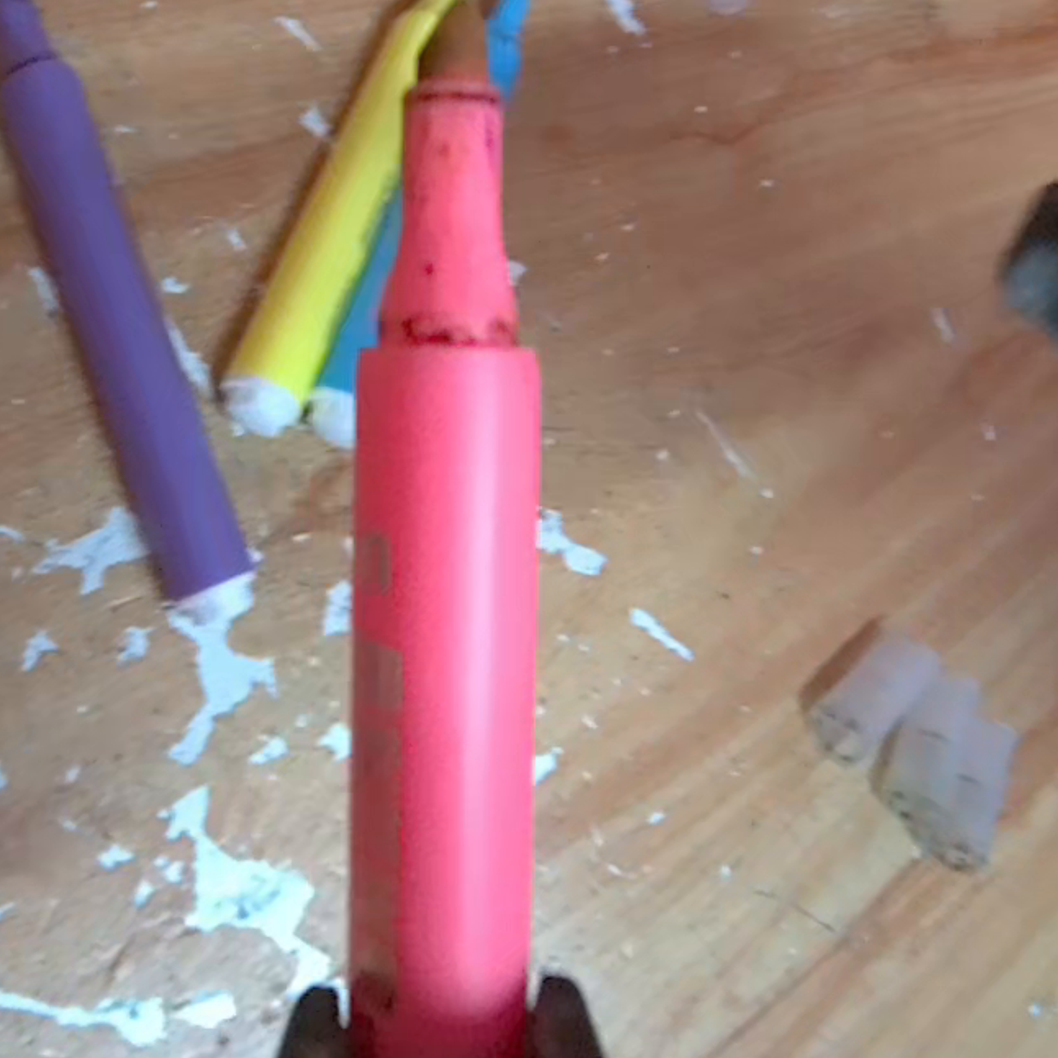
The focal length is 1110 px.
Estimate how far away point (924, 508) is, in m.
0.311
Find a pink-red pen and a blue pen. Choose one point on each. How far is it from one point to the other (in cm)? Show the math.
Pink-red pen: pixel (451, 387), depth ≈ 7.7 cm
Blue pen: pixel (320, 415), depth ≈ 21.6 cm
Difference in the image plane ≈ 2.1 cm
Depth difference = 21.6 - 7.7 = 13.9 cm
Distance = √(difference in the image plane² + depth difference²) = √(2.1² + 13.9²) = 14.1 cm
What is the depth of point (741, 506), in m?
0.277
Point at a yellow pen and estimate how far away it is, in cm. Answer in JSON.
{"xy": [320, 264], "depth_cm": 21.7}
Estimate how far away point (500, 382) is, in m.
0.078
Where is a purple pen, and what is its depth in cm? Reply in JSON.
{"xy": [123, 339], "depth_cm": 19.5}
